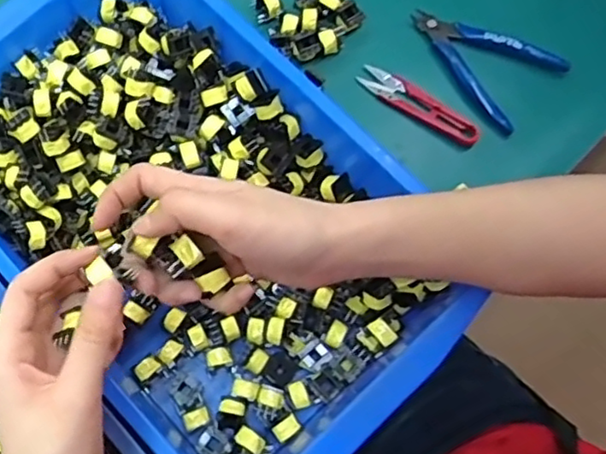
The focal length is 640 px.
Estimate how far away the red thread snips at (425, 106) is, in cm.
51.1
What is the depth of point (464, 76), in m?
0.511
